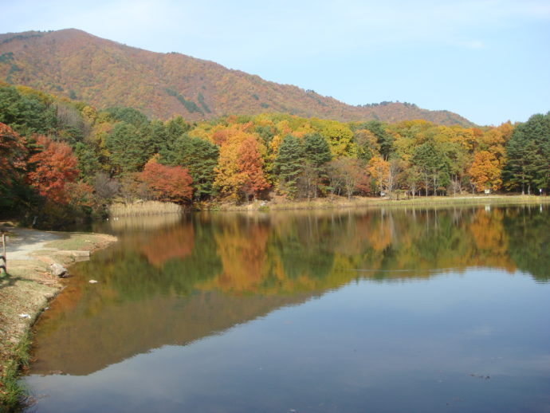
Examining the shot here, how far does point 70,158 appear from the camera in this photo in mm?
32344

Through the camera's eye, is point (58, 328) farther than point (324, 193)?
No

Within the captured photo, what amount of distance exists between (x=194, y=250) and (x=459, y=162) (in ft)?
167

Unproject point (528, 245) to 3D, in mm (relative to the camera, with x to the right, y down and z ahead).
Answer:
(11795, 1839, 22328)

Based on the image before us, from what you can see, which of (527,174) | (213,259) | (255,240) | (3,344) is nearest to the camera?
(3,344)

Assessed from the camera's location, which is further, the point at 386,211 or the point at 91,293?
the point at 386,211

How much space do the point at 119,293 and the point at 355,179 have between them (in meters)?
46.4

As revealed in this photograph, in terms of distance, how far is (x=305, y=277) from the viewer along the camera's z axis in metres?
16.8

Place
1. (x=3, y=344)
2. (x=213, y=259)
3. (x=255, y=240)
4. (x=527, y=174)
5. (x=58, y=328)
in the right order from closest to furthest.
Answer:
(x=3, y=344)
(x=58, y=328)
(x=213, y=259)
(x=255, y=240)
(x=527, y=174)

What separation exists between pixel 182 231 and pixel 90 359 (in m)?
24.9

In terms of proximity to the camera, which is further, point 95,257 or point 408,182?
point 408,182

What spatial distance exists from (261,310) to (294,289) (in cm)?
264

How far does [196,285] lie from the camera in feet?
52.8

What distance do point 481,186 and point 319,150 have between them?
23329 millimetres

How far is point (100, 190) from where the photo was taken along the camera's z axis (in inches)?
1914

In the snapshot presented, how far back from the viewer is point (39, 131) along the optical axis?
43281mm

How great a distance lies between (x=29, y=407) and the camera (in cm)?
734

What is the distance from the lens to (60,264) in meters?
18.7

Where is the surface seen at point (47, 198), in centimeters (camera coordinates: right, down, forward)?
(-1432, -48, 3014)

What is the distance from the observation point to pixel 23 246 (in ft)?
67.9

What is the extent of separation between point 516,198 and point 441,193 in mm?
11098

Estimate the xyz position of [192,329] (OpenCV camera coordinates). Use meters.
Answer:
(-1.91, 2.85, 11.09)

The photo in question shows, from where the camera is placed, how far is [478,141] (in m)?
71.4
